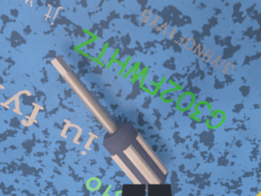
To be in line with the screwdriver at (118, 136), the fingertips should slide 1.6 cm left.
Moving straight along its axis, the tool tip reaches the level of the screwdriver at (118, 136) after 3.3 cm.
